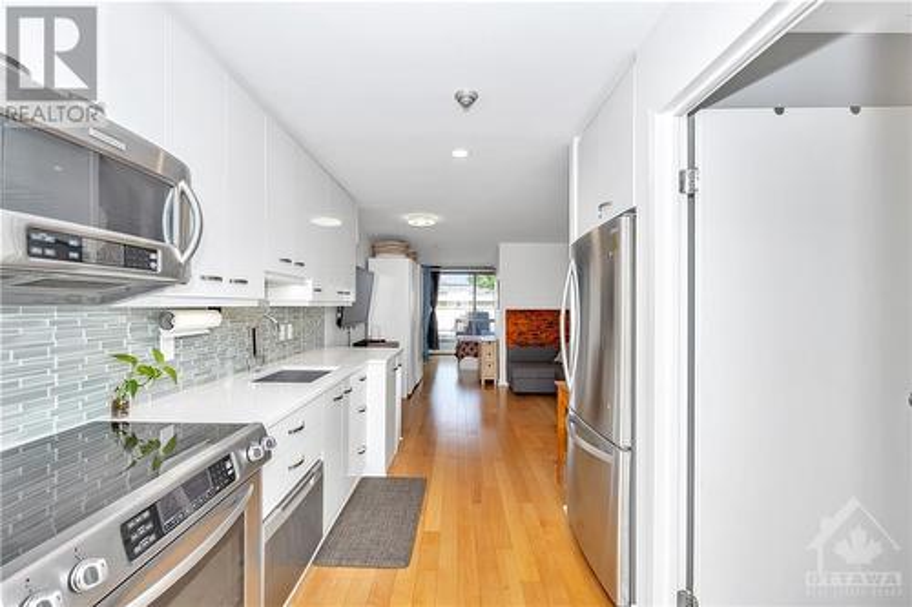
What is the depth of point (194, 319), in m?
1.92
